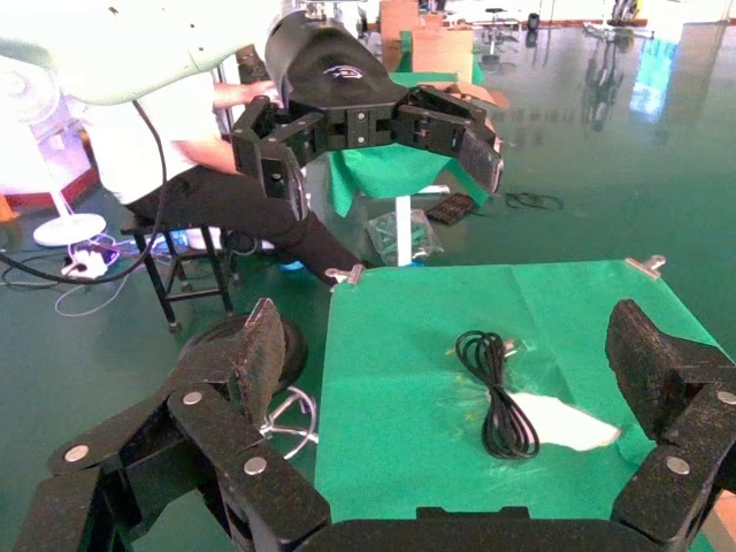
I'd like to know which is nearer the camera: the spot at pixel (614, 31) or the spot at pixel (574, 398).
[A] the spot at pixel (614, 31)
[B] the spot at pixel (574, 398)

[B] the spot at pixel (574, 398)

Depth-wise, which is further back, the spot at pixel (524, 527) or the spot at pixel (648, 176)?
[A] the spot at pixel (648, 176)
[B] the spot at pixel (524, 527)

[A] the spot at pixel (648, 176)

I'd like the distance from the camera to the spot at pixel (147, 280).
[A] 4.98 m
[B] 10.40 m
[C] 2.39 m
[D] 21.71 m

[C] 2.39 m

The spot at pixel (718, 31) nearer to the lens than the spot at pixel (211, 374)?
[A] No
[B] Yes

[A] No

Find the real distance, not the image one, between the spot at pixel (574, 398) and the spot at pixel (524, 527).
[A] 0.66 m
[B] 1.18 m

[A] 0.66 m

